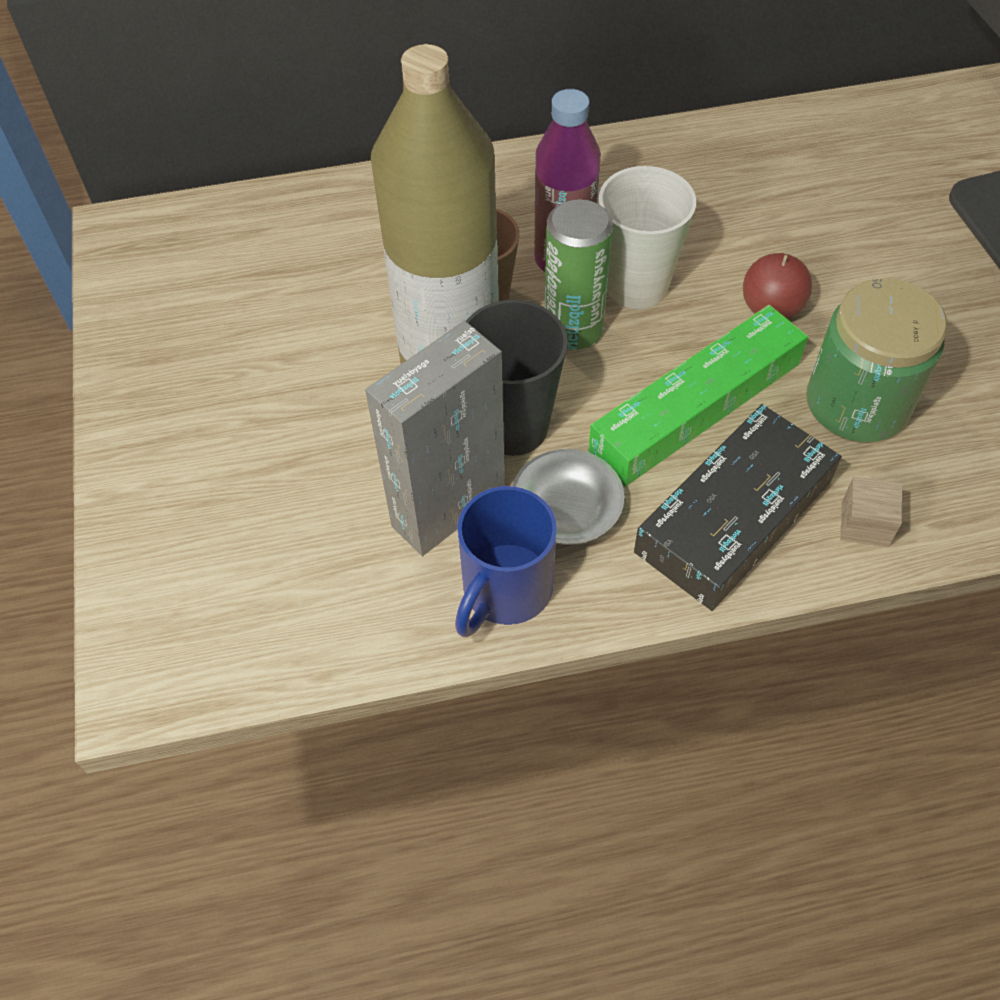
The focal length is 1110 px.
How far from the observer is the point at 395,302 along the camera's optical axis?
88.0 centimetres

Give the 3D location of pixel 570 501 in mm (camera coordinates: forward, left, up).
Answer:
(898, -57, -1)

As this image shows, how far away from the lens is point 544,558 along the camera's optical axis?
2.562 feet

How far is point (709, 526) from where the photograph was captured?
842mm

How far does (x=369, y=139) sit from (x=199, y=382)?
421 millimetres

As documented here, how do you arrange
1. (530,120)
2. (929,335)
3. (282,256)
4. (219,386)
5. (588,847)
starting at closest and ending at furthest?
(929,335), (219,386), (282,256), (530,120), (588,847)

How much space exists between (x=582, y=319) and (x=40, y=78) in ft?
2.00

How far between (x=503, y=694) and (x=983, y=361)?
987mm

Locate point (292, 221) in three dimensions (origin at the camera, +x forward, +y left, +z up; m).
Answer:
(1.081, 0.203, 0.272)

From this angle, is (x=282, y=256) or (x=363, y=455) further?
(x=282, y=256)

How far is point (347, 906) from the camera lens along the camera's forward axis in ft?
5.21

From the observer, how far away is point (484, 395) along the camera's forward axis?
30.70 inches

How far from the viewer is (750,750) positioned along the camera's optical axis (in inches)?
66.96

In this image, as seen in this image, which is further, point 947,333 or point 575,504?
point 947,333

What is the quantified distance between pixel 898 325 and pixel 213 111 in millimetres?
743

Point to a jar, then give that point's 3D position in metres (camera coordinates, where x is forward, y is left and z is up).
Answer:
[876,359], at (0.844, -0.287, 0.107)

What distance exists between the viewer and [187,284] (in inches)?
40.89

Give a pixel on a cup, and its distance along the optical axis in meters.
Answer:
[525,358], 0.914 meters

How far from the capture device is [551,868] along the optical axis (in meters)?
1.61
